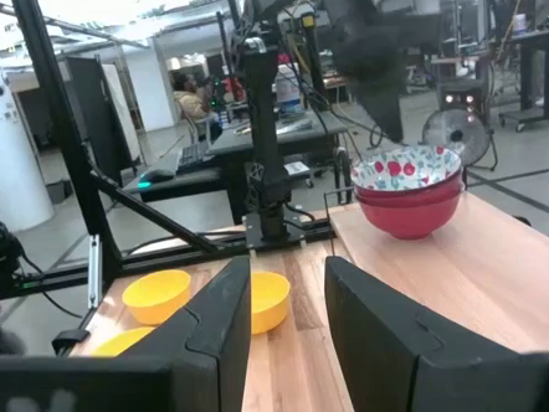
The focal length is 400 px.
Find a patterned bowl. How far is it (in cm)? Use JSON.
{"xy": [411, 168], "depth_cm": 50.0}
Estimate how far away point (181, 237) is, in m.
0.86
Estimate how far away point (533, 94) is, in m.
4.22
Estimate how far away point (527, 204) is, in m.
2.74
